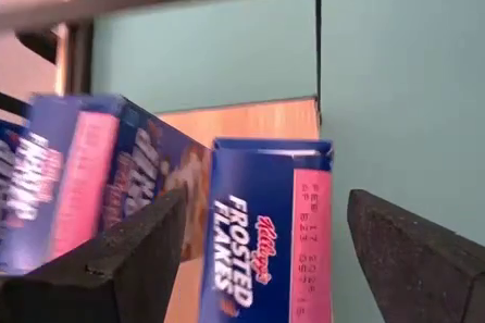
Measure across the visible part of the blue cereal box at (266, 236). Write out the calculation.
True size ≈ 3.7 cm
Endpoints: (206, 236), (329, 237)
Size in pixels = sqrt((329 - 206)^2 + (237 - 236)^2) = 123 px
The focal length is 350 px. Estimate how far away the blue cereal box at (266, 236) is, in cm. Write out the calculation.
Distance = focal length * true size / size in pixels = 350 * 3.7 / 123 = 10.5 cm
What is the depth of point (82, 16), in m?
0.128
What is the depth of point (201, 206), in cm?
22.5
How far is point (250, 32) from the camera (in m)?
0.306
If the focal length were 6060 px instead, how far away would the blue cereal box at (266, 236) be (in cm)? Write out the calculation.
Distance = focal length * true size / size in pixels = 6060 * 3.7 / 123 = 182.3 cm
